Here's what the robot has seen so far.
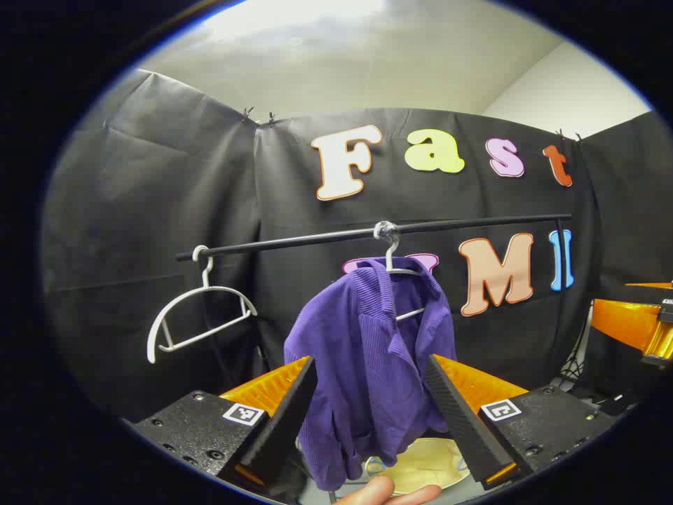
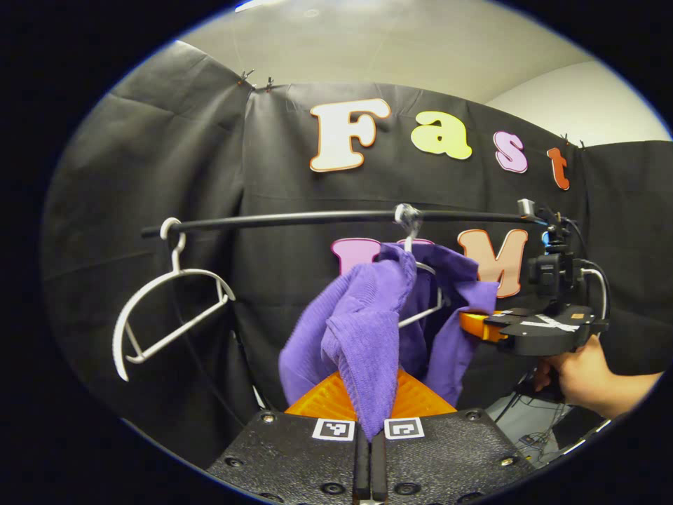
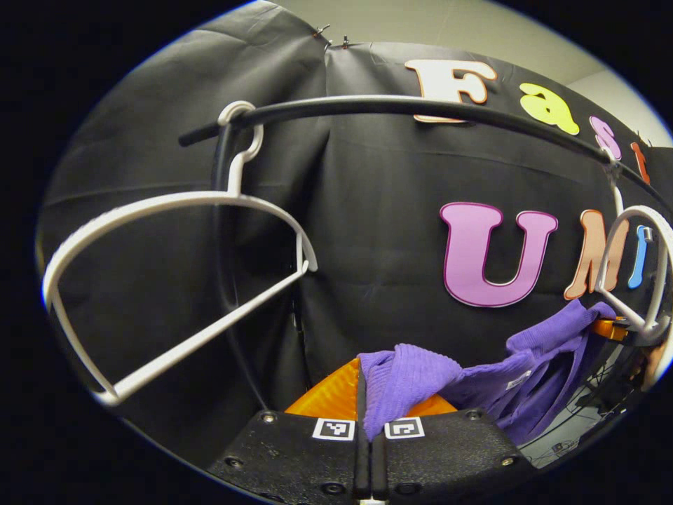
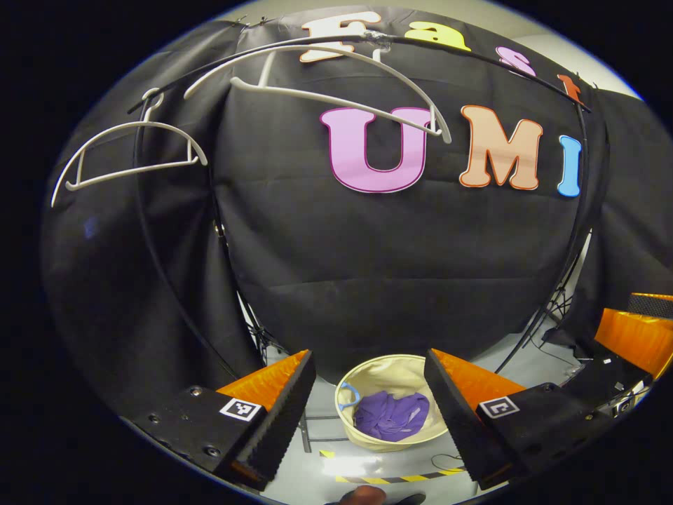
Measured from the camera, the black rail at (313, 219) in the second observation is 12 in away.
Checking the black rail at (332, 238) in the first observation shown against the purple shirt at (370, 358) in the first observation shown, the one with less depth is the purple shirt.
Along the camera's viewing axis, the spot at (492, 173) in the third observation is 16 in out.
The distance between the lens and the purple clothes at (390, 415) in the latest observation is 25 in.
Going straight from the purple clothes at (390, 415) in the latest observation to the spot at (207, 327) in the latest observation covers 30 in.
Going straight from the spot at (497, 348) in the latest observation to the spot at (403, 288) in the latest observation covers 37 in.
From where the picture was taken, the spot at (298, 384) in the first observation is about 4 in away.
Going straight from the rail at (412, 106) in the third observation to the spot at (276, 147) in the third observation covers 13 in.
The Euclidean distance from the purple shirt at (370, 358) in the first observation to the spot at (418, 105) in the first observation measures 85 in.
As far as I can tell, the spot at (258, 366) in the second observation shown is 26 in from the camera.
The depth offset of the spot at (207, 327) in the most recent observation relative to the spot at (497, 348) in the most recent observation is -17 in.
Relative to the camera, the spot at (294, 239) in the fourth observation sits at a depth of 26 in.
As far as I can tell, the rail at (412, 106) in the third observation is 5 in from the camera.
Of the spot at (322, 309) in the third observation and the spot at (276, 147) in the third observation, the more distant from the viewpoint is the spot at (322, 309) in the third observation.
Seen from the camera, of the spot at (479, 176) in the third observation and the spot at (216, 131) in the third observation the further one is the spot at (479, 176) in the third observation.
